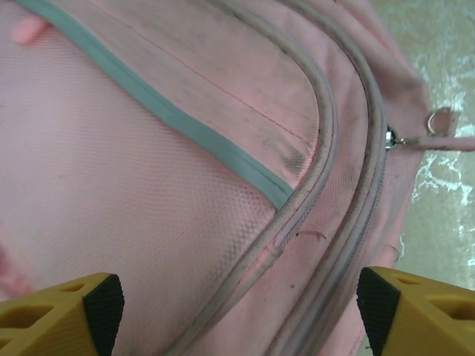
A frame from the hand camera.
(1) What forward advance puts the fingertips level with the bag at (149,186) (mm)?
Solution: 38mm.
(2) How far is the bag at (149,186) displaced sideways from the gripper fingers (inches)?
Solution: Left by 1.5in.
